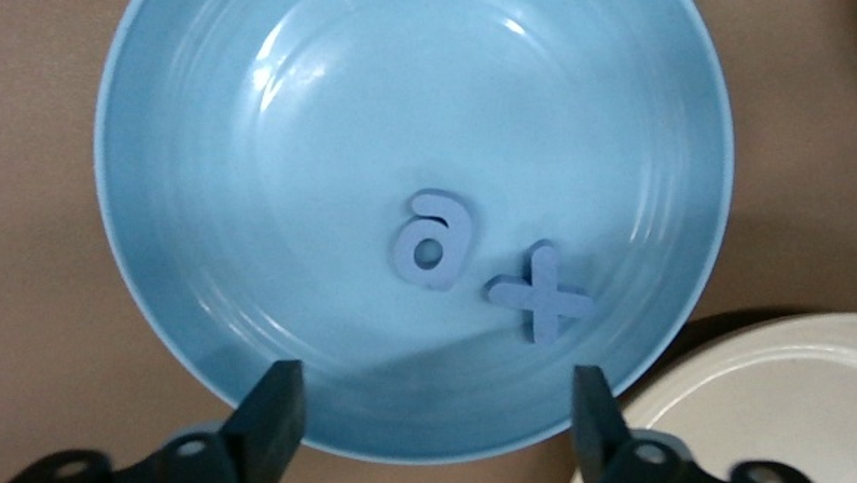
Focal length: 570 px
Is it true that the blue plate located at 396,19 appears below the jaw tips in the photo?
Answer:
no
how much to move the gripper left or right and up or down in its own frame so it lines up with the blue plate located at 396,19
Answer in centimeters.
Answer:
left 2, up 11
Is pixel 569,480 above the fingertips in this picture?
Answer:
no
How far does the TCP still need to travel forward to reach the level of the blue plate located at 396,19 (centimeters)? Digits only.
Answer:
3
